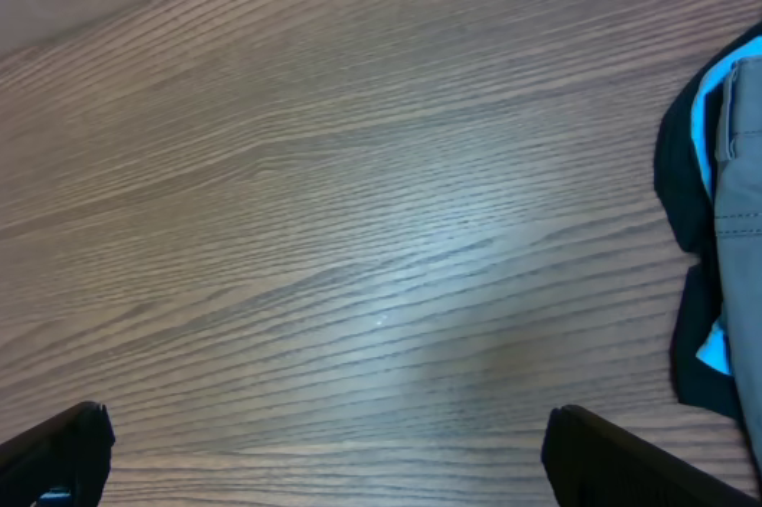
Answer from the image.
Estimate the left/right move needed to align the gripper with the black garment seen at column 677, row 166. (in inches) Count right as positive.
8.0

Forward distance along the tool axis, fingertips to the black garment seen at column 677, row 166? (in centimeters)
19.6

